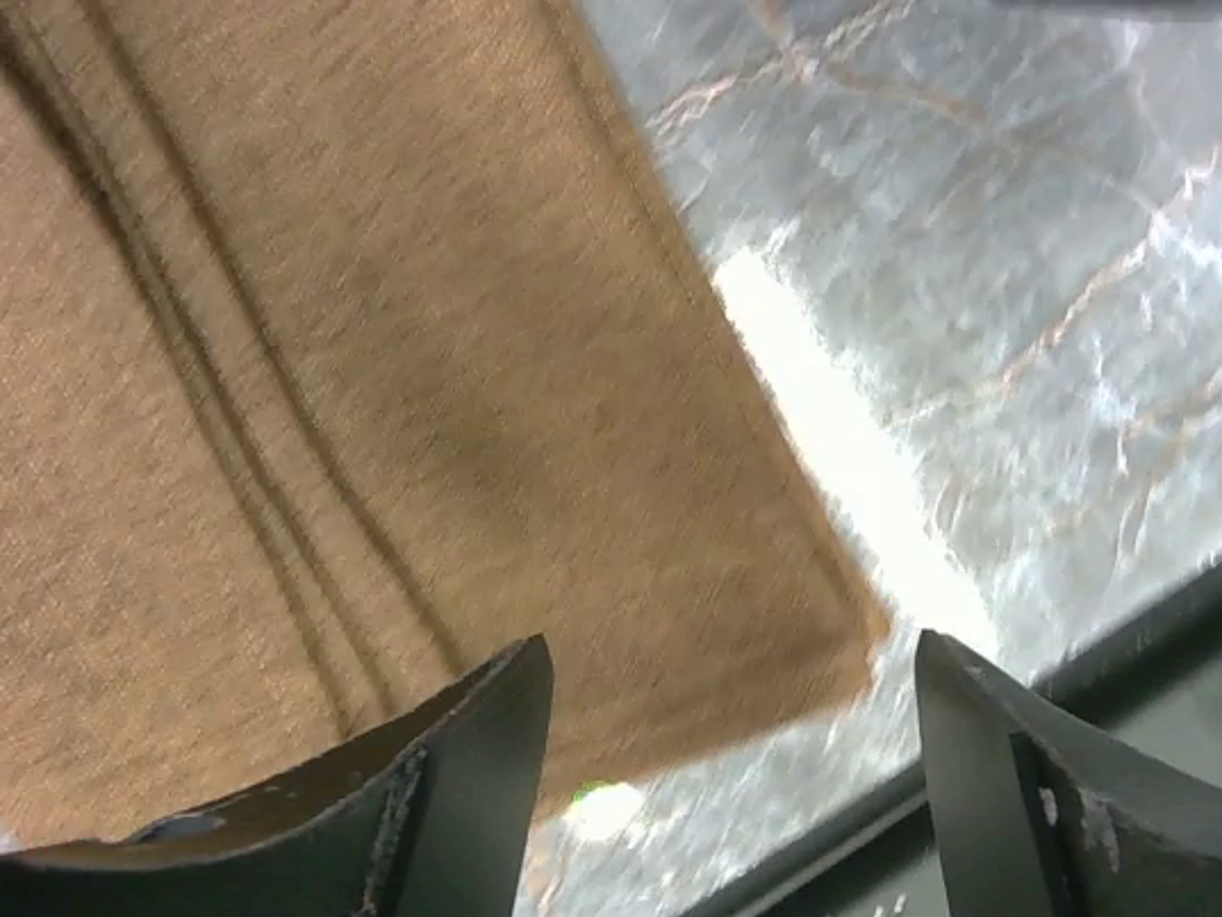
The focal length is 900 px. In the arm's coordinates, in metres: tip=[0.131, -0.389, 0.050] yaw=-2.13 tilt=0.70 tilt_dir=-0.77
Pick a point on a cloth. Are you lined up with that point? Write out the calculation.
Cloth: at (381, 387)
Spot straight below the gripper: (707, 615)
Gap right in the picture ≈ -0.059 m
Gap up in the picture ≈ 0.046 m
Picture right, in the arm's axes = (cos(yaw), sin(yaw)) = (cos(-2.13), sin(-2.13)) = (-0.531, -0.848)
Picture up, in the arm's axes = (-sin(yaw), cos(yaw)) = (0.848, -0.531)
Move = gap right × picture right + gap up × picture up = -0.059 × (-0.531, -0.848) + 0.046 × (0.848, -0.531) = (0.070, 0.026) m
New position = tip + move = (0.131, -0.389) + (0.070, 0.026) = (0.201, -0.363) m
Length of the move = √(0.070² + 0.026²) = 0.075 m
Lined up (within 0.02 m)? 0.075 ≥ 0.02, so no
